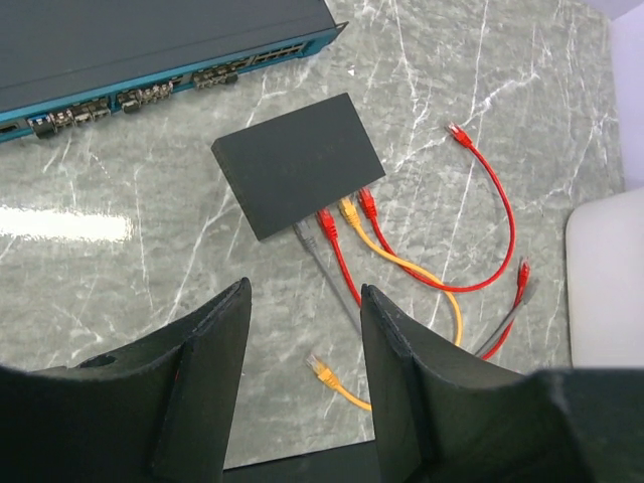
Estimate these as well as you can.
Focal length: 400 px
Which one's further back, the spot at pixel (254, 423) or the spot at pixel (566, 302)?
the spot at pixel (566, 302)

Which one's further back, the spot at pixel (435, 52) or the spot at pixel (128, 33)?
the spot at pixel (435, 52)

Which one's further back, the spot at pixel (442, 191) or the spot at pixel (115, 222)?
the spot at pixel (442, 191)

